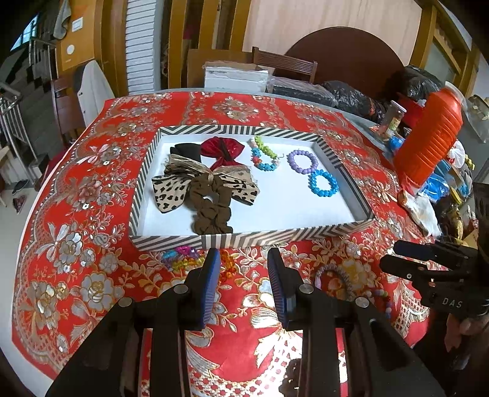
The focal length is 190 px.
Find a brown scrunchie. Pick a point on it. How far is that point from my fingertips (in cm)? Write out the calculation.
Where the fingertips would meet: pixel (244, 254), depth ≈ 13.1 cm
Brown scrunchie: pixel (213, 216), depth ≈ 21.4 cm
Forward = object depth - fingertip depth = 21.4 - 13.1 = 8.3 cm
Right of the fingertips ≈ -3.6 cm
Down from the fingertips ≈ -2.1 cm
Straight-line distance = sqrt(forward^2 + right^2 + down^2) = sqrt(8.3^2 + (-3.6)^2 + (-2.1)^2) = 9.3 cm
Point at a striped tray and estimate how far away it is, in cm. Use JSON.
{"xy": [263, 237], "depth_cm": 20.3}
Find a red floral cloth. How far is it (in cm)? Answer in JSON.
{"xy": [84, 225], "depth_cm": 19.4}
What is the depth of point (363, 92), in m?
1.036
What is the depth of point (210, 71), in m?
0.593
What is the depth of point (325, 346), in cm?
4.4
